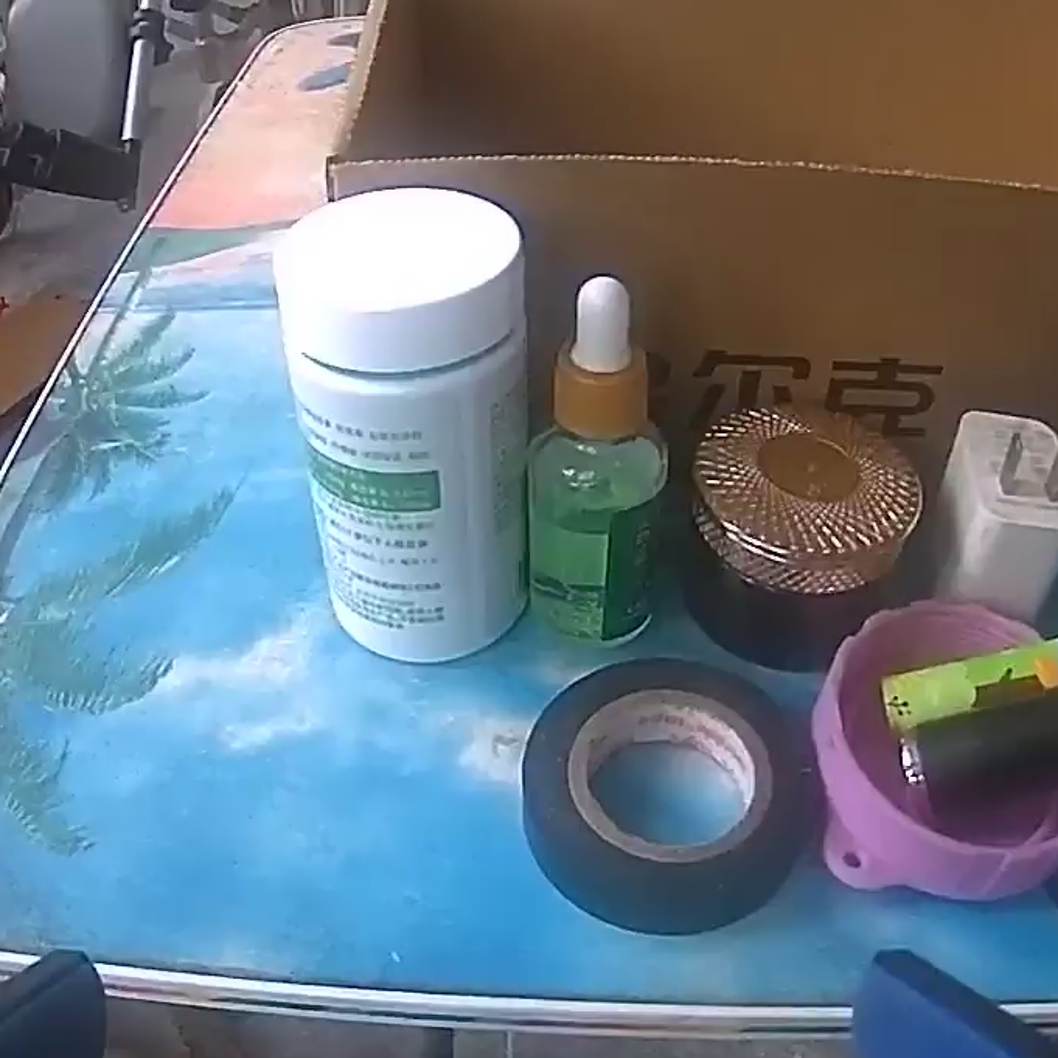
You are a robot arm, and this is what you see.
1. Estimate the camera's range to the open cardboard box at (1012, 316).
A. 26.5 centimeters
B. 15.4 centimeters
A
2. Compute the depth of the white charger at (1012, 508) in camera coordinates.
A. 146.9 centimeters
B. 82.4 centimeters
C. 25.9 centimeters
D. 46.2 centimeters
C
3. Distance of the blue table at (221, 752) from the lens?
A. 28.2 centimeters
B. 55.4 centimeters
A
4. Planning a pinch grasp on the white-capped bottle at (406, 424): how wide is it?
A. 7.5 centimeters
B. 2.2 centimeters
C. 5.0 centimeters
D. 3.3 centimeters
C
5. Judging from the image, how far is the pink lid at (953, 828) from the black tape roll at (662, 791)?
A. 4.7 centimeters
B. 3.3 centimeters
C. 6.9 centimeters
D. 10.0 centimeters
C
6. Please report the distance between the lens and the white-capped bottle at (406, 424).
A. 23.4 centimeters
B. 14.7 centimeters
A
